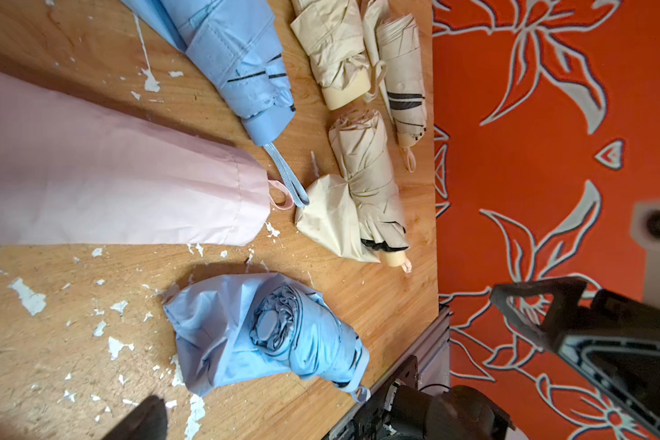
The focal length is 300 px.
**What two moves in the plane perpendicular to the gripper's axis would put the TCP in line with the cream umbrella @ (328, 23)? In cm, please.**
Right by 3.0 centimetres and up by 12.9 centimetres.

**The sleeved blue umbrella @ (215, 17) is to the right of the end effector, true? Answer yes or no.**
No.

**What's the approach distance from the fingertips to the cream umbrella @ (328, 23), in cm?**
26.8 centimetres.

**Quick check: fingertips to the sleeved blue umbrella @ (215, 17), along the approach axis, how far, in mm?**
164 millimetres.

